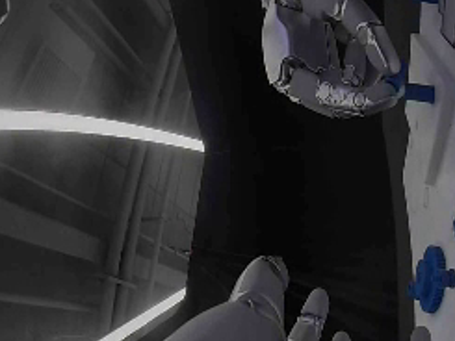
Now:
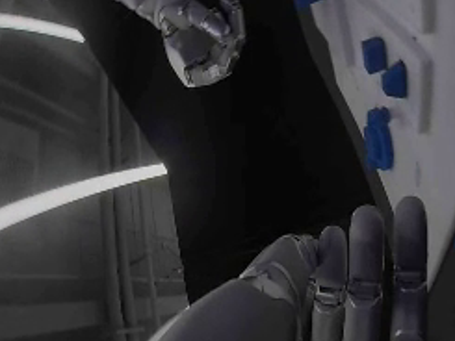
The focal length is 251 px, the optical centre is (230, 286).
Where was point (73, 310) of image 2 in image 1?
[74, 237]
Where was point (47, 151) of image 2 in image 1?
[98, 74]
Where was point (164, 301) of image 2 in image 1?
[162, 268]
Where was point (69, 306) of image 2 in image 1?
[72, 232]
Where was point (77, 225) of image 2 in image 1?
[103, 158]
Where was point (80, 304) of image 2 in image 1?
[83, 235]
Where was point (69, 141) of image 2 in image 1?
[122, 75]
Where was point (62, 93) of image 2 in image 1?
[129, 26]
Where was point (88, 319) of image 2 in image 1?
[86, 253]
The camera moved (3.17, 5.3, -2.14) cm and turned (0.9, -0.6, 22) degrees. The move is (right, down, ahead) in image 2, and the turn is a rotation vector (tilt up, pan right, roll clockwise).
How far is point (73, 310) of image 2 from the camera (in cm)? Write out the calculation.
In image 1: (74, 237)
Lens distortion: too large to triangulate
Estimated depth ≈ 211.4 cm
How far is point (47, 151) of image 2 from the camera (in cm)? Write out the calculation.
In image 1: (98, 74)
Lens distortion: too large to triangulate
Estimated depth ≈ 201.3 cm
